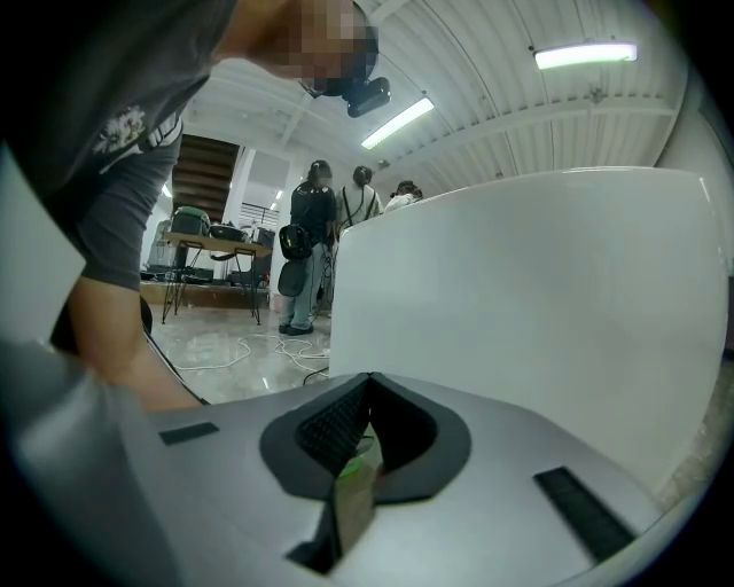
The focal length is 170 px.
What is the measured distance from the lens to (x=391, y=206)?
1479mm

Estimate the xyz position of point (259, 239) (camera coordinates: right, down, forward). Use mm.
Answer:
(-1918, -914, 2712)

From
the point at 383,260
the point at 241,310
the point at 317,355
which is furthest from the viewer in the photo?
the point at 241,310

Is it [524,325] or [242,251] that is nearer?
[524,325]

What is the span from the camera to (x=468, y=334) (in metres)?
0.210

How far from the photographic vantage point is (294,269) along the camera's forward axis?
1307mm

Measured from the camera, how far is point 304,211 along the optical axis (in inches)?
51.64

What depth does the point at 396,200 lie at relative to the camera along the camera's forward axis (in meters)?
1.475

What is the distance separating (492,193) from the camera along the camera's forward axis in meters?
0.183

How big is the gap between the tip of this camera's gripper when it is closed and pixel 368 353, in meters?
0.266

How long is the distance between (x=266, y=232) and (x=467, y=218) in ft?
11.083

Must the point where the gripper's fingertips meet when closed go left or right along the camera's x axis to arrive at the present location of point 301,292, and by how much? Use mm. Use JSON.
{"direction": "left", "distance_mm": 539}

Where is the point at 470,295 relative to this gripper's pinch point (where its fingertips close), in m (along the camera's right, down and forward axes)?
(0.141, -0.047, 0.102)

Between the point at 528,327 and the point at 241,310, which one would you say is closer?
the point at 528,327

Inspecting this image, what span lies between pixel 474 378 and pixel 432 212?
25.3 centimetres

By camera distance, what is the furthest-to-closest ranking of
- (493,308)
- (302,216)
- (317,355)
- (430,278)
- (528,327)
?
(302,216), (317,355), (430,278), (493,308), (528,327)

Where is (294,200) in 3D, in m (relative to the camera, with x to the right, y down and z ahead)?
(-0.642, -0.786, 1.338)

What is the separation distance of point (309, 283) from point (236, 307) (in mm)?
1672

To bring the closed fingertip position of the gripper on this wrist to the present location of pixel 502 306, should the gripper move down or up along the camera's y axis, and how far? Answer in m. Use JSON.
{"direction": "up", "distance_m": 0.034}

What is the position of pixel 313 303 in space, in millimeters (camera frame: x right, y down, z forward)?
(-464, 107, 1431)

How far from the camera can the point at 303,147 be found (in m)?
2.575

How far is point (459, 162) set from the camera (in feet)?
8.446

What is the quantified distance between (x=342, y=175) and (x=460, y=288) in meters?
4.240

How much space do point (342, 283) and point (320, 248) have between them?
3.475 ft

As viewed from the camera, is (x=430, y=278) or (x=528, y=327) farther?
(x=430, y=278)

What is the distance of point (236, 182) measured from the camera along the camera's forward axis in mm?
2322

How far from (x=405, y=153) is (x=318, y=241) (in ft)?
8.736
